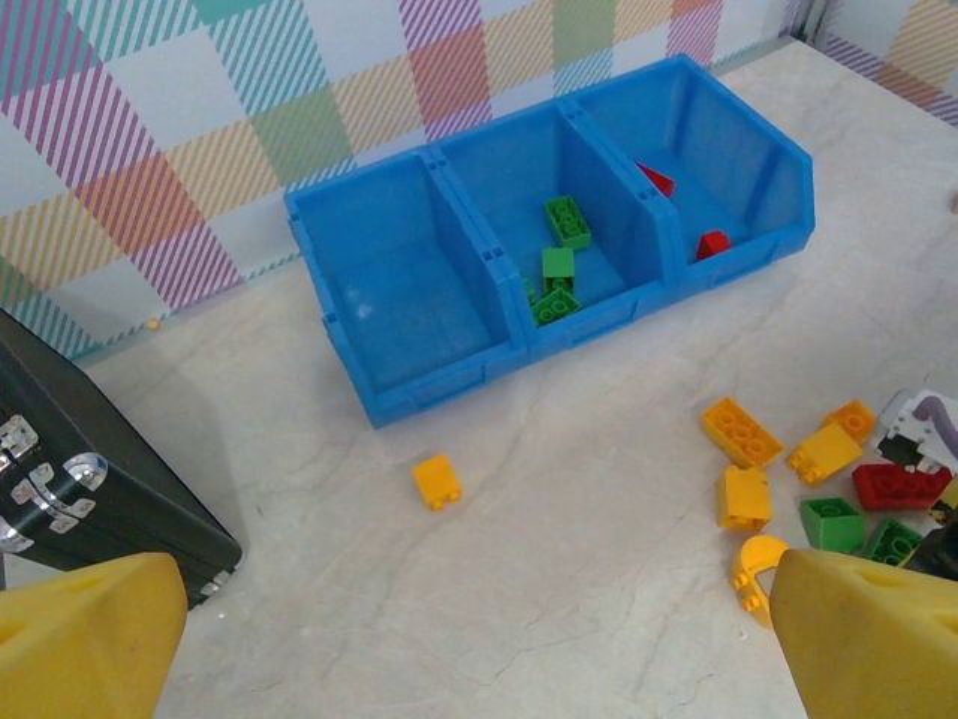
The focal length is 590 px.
> If the image centre were the origin and the x-axis pointed right, would the black case at pixel 87,493's x value be positive or negative?
Negative
> Consider two statements: the red lego at pixel 886,487 is to the right of the orange lego at pixel 437,483, and the red lego at pixel 886,487 is to the left of the orange lego at pixel 437,483. Which statement fails, the second claim or the first claim?
The second claim
> If the black case at pixel 87,493 were pushed sideways toward the image's nearest edge, would it go left or right?
Left
> Which side of centre would the small orange studded plastic brick at pixel 750,445 appear on in a copy of this photo wrongly mirrored left-to-right once, left or right?
Left
> For a vector drawn from the red lego at pixel 886,487 to the orange lego at pixel 437,483 in image coordinates, does its horizontal component point left or right?
Left
> If x were measured leftward from the right edge, which of the small orange studded plastic brick at pixel 750,445 and the image centre would have the higher x, the centre or the object?
The centre
